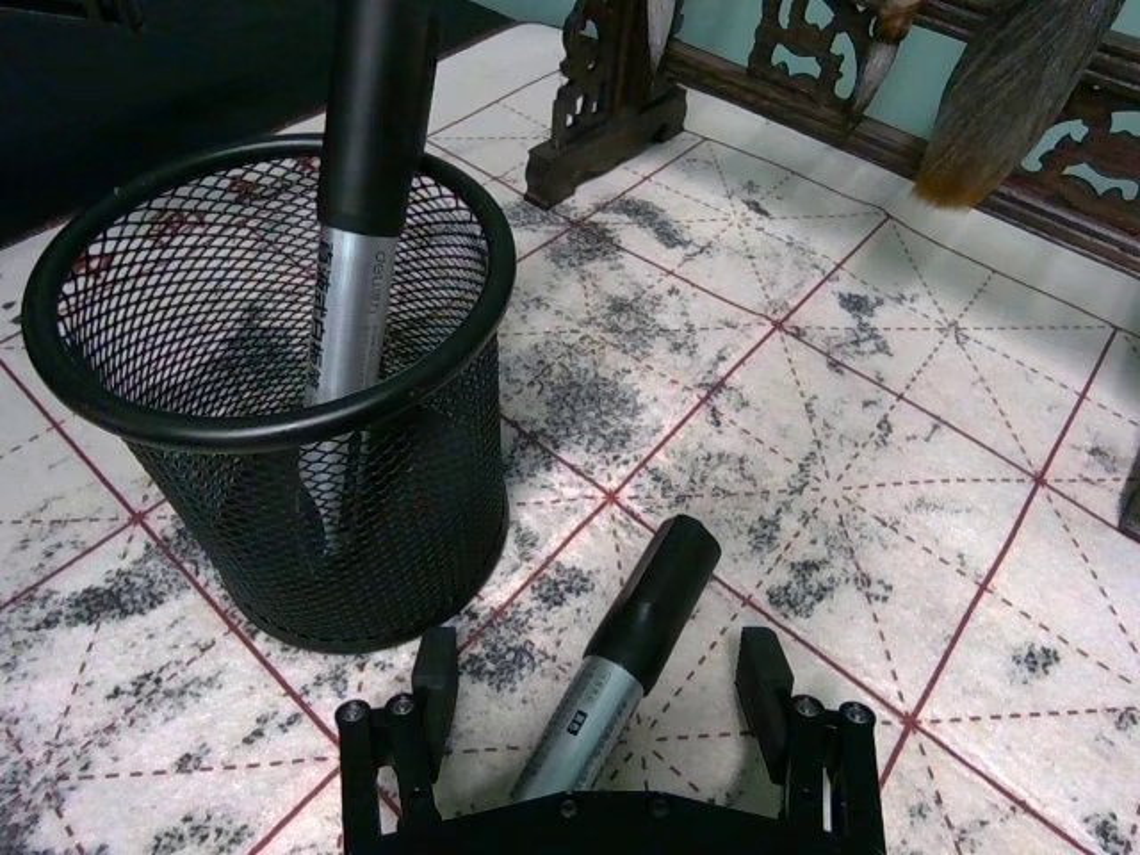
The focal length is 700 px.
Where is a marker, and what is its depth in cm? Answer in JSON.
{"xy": [631, 645], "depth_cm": 17.0}
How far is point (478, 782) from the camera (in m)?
0.165
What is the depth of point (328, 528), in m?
0.137
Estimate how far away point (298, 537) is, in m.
0.138
